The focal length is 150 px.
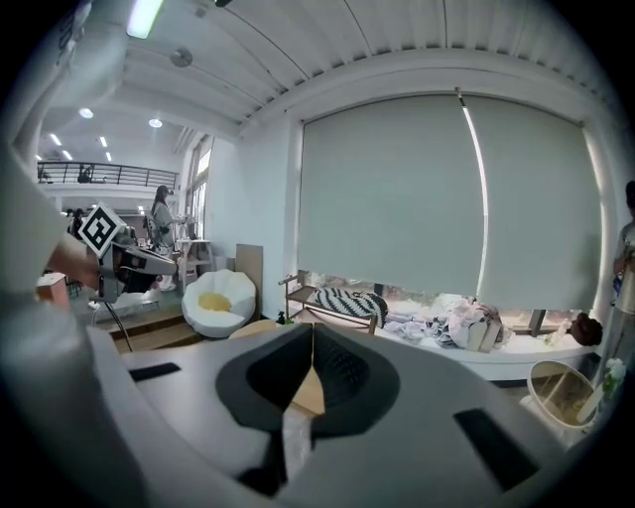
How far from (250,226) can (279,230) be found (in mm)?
538

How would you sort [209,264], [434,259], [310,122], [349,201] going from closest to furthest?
[434,259], [349,201], [310,122], [209,264]

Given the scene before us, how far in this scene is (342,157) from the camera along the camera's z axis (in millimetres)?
1307

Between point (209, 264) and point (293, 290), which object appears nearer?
point (293, 290)

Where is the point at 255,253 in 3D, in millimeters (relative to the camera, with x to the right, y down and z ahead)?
(-736, 16, 1795)

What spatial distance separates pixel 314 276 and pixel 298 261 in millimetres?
320

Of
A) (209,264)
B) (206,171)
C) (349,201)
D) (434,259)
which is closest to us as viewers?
(434,259)

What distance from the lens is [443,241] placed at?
3.058ft

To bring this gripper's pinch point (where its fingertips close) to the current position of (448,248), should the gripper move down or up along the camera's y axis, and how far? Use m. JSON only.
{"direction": "up", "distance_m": 0.081}

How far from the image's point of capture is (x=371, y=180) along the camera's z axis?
1.189 m

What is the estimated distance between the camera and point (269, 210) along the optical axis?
5.301 feet

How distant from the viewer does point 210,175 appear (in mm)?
2583

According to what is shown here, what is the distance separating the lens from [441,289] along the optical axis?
95.3 cm

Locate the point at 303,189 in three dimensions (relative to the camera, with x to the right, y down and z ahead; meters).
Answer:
(-0.129, -0.704, 1.594)

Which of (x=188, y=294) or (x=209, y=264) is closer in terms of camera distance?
(x=188, y=294)

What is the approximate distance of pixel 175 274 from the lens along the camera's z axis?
89.04 inches

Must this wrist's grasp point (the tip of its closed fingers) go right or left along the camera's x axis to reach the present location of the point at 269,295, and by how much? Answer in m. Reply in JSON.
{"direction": "left", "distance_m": 0.533}

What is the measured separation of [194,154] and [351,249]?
689.6 cm

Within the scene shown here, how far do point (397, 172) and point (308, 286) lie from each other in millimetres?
1264

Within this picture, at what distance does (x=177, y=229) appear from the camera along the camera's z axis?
4207mm

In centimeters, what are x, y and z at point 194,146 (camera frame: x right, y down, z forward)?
(-462.1, -409.5, 414.3)

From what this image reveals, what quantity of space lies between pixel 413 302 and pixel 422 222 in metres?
0.777

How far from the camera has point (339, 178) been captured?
1346 millimetres

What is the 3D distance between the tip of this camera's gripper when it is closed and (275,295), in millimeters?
1671

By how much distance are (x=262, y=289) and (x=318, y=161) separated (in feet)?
5.319

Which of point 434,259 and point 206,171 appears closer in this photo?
point 434,259

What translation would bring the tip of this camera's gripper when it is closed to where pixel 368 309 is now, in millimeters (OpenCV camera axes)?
(329, 287, 731)
